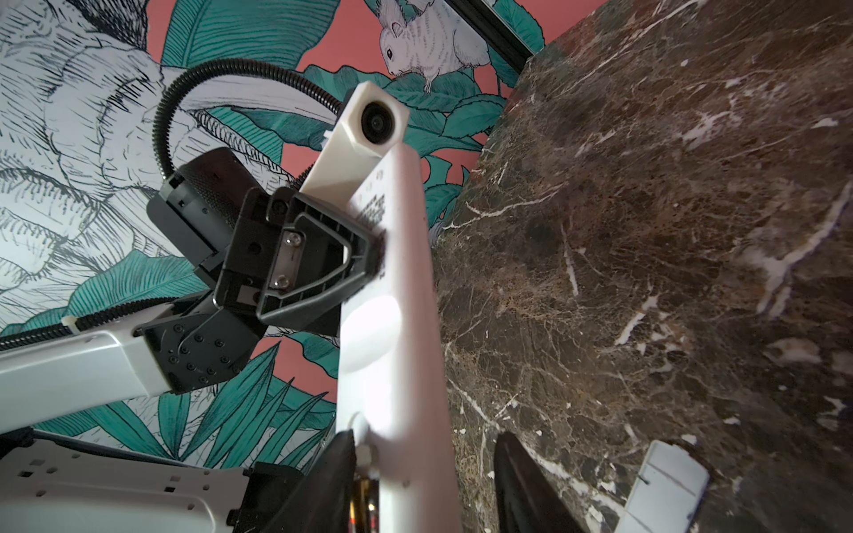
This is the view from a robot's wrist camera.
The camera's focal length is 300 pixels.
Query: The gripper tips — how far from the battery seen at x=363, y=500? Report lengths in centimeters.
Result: about 2cm
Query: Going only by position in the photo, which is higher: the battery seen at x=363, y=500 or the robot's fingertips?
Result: the robot's fingertips
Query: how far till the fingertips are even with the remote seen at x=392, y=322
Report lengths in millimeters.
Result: about 19mm
